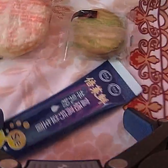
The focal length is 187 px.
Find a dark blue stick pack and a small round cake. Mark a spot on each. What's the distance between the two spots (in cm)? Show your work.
Dark blue stick pack: pixel (69, 111), depth: about 15.2 cm
Small round cake: pixel (98, 31), depth: about 16.6 cm
Gap across the image: about 7.3 cm
Depth gap = 16.6 - 15.2 = 1.4 cm
Total distance = sqrt(gap across the image^2 + depth gap^2) = sqrt(7.3^2 + 1.4^2) = 7.4 cm
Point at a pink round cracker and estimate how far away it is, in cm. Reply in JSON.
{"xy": [14, 25], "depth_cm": 17.0}
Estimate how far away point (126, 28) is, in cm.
16.5
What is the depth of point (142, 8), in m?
0.187
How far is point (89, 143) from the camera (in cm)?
14.3
